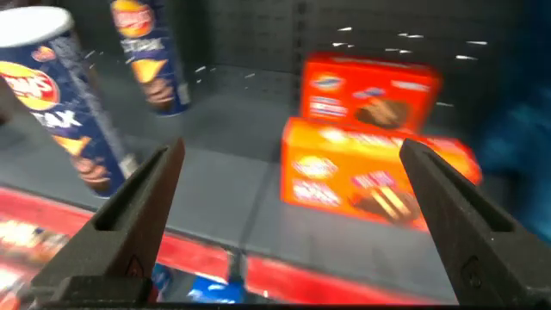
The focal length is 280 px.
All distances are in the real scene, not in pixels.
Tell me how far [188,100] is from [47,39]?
0.888 feet

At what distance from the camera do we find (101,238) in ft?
0.240

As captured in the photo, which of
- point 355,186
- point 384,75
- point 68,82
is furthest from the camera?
point 384,75

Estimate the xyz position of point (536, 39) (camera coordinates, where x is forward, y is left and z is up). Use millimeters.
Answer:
(332, -314, 138)

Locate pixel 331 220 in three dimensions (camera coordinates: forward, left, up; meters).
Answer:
(0.340, -0.070, -0.080)

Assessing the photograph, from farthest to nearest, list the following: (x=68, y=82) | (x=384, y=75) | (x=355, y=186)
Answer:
(x=384, y=75) → (x=355, y=186) → (x=68, y=82)

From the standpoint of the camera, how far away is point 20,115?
48.0 centimetres

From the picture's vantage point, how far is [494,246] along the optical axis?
71 millimetres

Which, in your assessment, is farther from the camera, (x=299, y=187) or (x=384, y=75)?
(x=384, y=75)

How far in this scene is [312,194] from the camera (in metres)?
0.334

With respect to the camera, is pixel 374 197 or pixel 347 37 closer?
pixel 374 197

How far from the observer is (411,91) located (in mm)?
406

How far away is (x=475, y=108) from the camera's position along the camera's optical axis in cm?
44.3

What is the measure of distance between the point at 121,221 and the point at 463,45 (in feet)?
1.521

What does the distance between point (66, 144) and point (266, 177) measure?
231mm

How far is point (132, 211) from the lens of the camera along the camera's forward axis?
0.085m

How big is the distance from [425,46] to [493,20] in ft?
0.260

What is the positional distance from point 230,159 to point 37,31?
0.813 ft

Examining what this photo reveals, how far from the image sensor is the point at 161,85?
43.6cm

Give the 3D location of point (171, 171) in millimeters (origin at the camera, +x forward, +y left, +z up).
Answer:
(110, 40, -7)

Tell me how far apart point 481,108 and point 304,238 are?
36.0 centimetres

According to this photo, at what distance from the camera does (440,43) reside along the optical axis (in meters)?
0.390

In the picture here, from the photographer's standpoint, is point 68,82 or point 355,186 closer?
point 68,82
